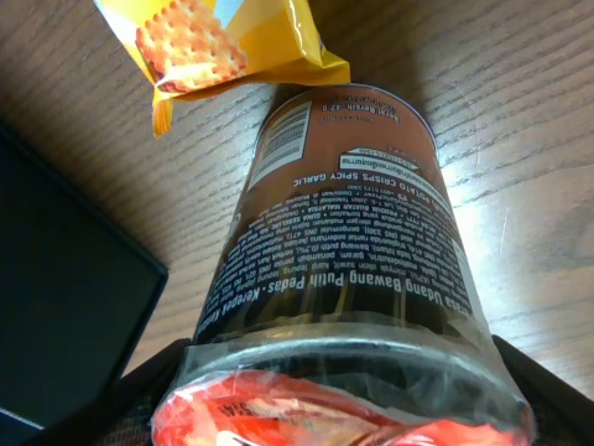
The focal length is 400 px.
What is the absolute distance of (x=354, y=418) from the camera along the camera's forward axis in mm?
59

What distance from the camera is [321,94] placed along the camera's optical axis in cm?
12.1

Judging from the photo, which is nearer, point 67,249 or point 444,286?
point 444,286

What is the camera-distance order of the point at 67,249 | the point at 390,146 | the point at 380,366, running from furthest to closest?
the point at 67,249 → the point at 390,146 → the point at 380,366

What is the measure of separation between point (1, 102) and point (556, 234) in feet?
0.714

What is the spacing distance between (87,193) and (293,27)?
0.399ft

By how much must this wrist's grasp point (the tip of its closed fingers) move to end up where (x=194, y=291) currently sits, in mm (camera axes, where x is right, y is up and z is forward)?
(-59, 0, 114)

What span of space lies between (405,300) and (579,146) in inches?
4.24

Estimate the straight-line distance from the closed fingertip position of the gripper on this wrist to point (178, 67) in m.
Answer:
0.085

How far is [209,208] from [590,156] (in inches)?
5.74

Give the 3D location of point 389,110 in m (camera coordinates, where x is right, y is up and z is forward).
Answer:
(0.027, 0.033, 0.116)

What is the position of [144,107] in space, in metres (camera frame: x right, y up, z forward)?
(-0.054, 0.041, 0.146)

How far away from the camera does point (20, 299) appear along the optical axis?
0.144m

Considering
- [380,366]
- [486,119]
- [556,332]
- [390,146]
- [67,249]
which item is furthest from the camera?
[556,332]

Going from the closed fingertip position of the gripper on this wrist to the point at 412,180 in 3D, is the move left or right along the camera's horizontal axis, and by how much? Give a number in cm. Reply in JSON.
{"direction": "right", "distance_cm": 2.0}

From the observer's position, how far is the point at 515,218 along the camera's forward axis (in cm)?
15.3

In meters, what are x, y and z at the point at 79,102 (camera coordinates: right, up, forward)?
(-0.077, 0.043, 0.149)

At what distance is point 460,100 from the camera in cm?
12.7

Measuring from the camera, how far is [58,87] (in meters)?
0.146

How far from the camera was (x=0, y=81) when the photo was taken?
148 mm

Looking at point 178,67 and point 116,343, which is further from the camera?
point 116,343

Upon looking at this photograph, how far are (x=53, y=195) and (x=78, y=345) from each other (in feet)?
0.195

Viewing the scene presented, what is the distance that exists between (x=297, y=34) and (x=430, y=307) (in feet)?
0.241

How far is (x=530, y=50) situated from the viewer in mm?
114

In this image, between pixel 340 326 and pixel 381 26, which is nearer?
pixel 340 326

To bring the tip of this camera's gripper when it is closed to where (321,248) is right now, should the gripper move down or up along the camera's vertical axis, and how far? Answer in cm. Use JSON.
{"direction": "up", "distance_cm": 3.0}

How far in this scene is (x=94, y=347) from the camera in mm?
161
